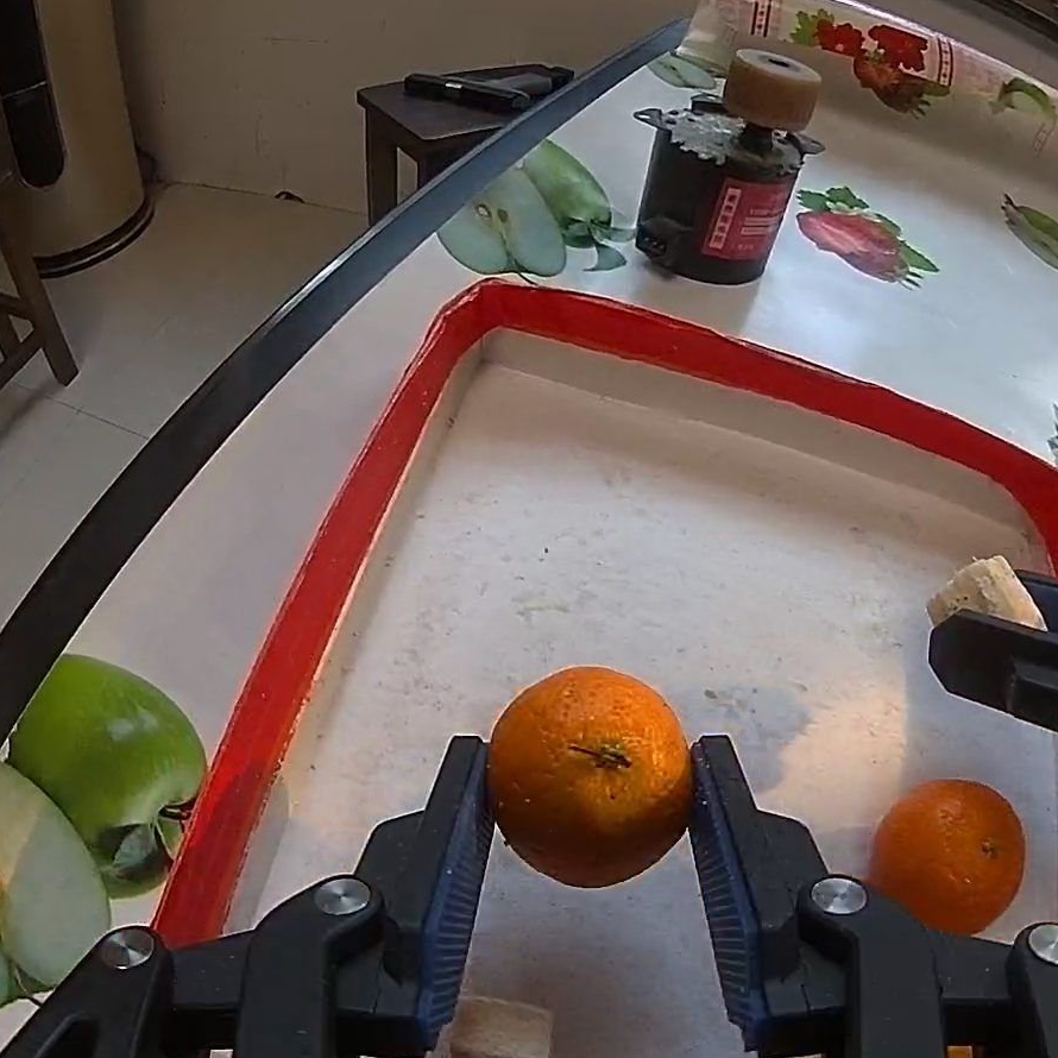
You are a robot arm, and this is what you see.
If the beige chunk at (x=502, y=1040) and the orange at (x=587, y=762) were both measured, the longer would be the orange.
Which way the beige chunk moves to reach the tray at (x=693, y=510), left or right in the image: right.
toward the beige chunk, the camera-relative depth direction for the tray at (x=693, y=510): closer
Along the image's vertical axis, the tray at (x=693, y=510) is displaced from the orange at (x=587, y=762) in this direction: up.
